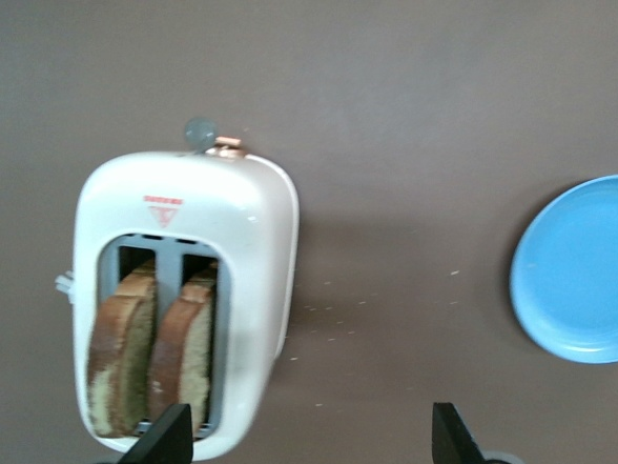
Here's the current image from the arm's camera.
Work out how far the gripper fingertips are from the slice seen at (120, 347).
About 5.4 inches from the slice seen at (120, 347).

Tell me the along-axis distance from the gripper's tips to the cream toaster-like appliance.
3.8 inches from the fingertips.

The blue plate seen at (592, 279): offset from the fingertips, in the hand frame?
11.0 inches to the right, 0.6 inches up and 10.6 inches forward in the hand's frame.

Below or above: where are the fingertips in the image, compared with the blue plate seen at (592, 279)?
In the image, the fingertips are below the blue plate seen at (592, 279).

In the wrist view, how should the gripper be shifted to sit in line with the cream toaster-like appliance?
Shift 3.6 inches to the left and 3.2 inches up.

